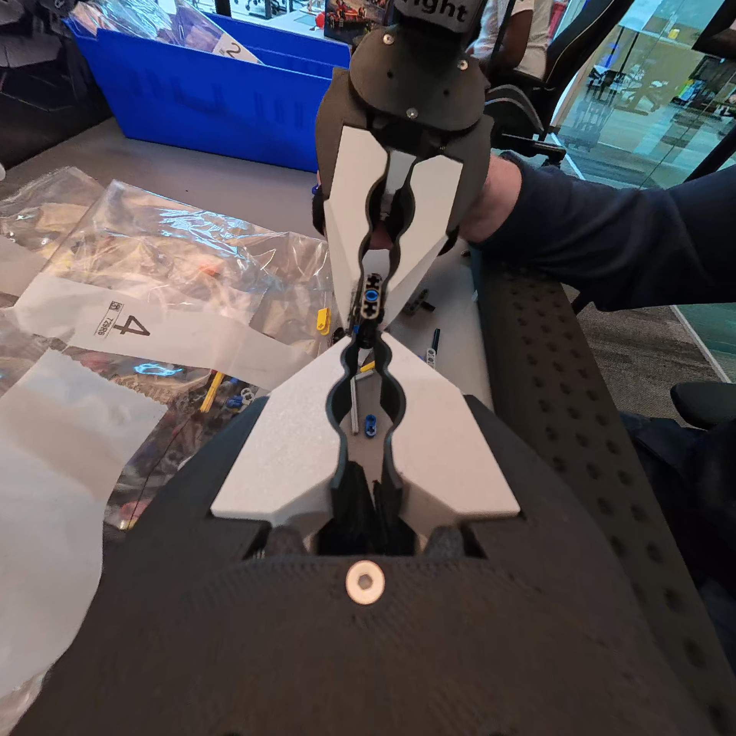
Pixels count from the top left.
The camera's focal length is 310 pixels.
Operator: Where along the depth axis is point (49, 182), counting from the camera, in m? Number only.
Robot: 0.269
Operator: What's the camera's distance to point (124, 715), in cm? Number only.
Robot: 3.7
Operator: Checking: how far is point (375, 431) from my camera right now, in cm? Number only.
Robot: 21.1
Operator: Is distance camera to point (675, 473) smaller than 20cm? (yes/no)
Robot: No.
